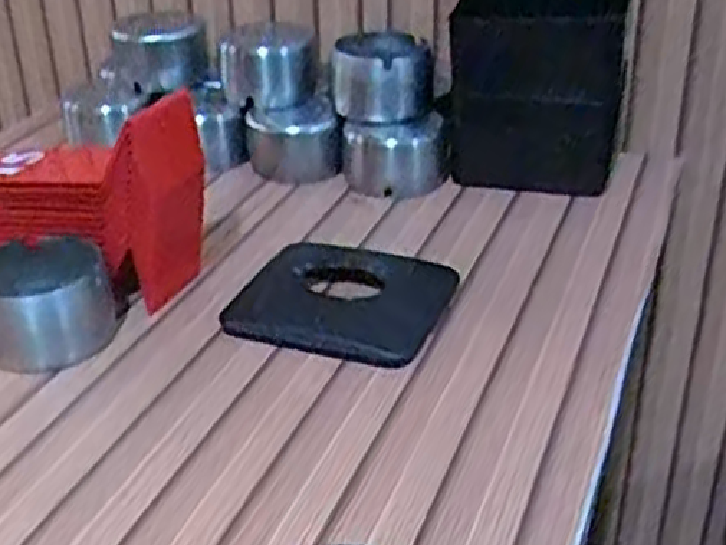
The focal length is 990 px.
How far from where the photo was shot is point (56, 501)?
18.68 inches

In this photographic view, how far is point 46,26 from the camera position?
1022 mm

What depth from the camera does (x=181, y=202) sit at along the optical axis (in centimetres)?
61.1

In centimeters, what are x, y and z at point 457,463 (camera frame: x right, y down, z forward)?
(4.9, 9.9, 51.1)

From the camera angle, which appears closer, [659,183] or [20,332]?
[20,332]

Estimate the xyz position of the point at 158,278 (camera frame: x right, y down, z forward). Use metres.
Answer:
(-0.129, 0.004, 0.619)

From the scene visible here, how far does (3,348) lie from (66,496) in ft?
0.443

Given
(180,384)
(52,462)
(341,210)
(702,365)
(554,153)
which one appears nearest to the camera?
(52,462)

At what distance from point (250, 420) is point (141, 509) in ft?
0.286

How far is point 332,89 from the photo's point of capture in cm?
80.4

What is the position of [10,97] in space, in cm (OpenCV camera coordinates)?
(-38.9, -19.3, 108.6)

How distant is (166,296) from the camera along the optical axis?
2.050ft

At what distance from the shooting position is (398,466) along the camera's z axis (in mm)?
510

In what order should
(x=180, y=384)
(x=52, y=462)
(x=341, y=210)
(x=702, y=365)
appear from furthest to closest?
1. (x=702, y=365)
2. (x=341, y=210)
3. (x=180, y=384)
4. (x=52, y=462)

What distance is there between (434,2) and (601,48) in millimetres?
172

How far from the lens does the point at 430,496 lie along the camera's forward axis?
491mm

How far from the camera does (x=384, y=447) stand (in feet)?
1.727

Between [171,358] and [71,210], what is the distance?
11.5 centimetres

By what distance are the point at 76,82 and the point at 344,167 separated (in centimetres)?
39.7

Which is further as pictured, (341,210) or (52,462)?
(341,210)

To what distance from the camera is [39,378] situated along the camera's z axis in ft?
1.859

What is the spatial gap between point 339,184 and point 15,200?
0.271 m
